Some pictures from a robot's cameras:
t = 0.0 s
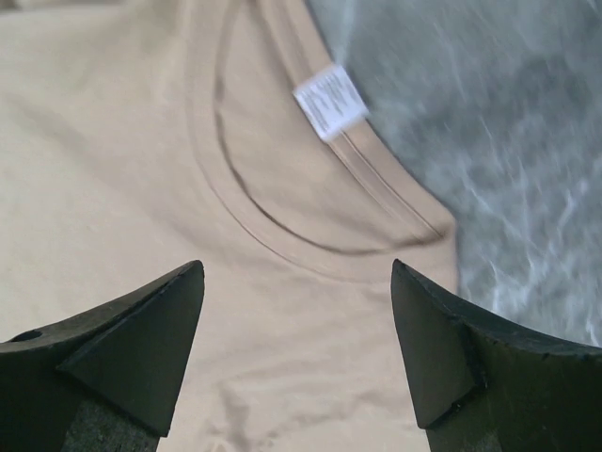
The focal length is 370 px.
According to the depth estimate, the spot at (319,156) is 217 mm from the camera.
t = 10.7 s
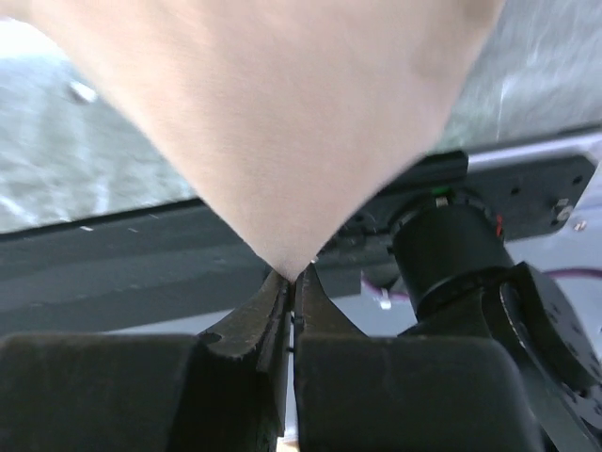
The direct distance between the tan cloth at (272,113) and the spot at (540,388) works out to 148 mm.
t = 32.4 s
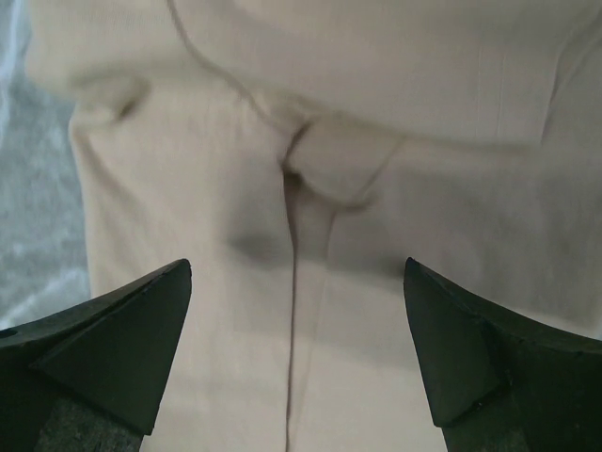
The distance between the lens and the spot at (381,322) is 174 mm.
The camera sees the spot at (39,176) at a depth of 178 mm.
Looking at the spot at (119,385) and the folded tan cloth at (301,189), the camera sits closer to the spot at (119,385).
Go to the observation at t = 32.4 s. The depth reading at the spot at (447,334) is 100 mm.
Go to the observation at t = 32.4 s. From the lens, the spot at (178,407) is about 227 mm away.
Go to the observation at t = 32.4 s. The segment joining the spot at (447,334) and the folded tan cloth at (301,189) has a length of 82 mm.
